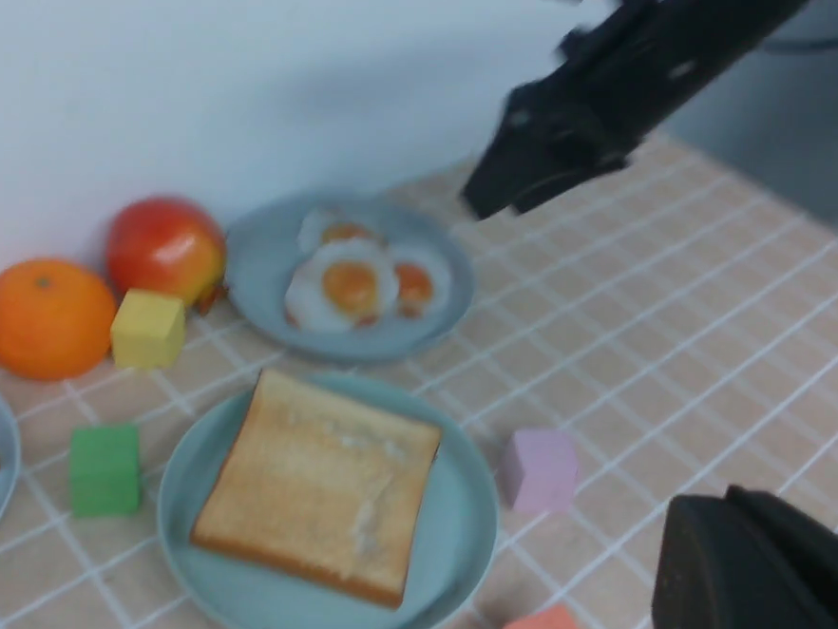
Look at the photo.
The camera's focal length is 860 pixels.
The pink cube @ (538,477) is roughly 46 mm across.
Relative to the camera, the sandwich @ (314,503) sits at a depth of 458 mm.
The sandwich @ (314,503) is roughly 109 mm across.
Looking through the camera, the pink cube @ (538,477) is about 494 mm away.
